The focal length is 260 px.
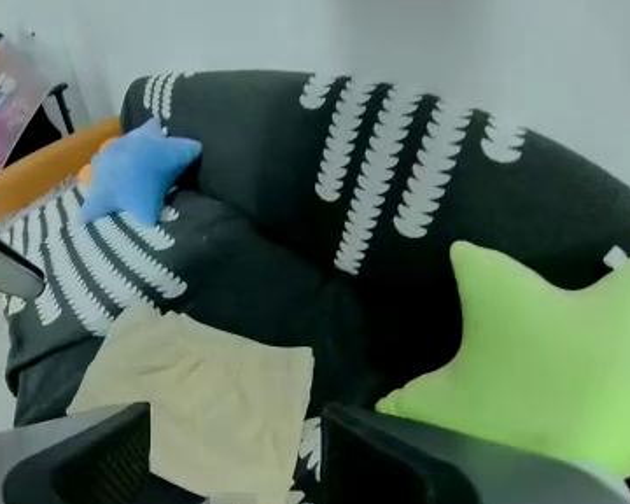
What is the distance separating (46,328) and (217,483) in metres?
0.39

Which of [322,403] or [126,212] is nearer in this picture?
[322,403]

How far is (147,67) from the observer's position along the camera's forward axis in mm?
657

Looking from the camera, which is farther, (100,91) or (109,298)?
(100,91)

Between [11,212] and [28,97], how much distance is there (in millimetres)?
539

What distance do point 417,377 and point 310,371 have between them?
0.457 ft

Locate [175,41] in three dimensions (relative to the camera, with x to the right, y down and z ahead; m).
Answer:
(-0.319, -0.571, 0.537)

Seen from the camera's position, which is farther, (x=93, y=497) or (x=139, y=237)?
(x=139, y=237)

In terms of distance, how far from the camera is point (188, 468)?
0.665 ft

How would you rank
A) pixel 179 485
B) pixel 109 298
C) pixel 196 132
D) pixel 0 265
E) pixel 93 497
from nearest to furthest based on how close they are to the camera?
pixel 93 497 → pixel 0 265 → pixel 179 485 → pixel 109 298 → pixel 196 132

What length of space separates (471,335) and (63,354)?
54.1cm

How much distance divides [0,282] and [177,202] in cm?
47.6

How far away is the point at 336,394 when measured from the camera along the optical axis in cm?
29.5

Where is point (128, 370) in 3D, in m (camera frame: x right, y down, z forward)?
(-0.221, 0.146, 0.248)

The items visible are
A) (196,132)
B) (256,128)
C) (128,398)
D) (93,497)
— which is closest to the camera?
(93,497)

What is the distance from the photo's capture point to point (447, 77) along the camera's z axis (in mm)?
318

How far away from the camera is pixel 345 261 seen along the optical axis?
0.45 metres

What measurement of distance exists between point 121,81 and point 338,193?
3.512ft

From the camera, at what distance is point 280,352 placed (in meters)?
0.31

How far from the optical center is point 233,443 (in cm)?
23.5

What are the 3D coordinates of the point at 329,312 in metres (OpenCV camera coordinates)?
(0.024, 0.087, 0.390)

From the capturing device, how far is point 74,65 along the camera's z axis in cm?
97.6

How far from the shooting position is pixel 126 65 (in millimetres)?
718
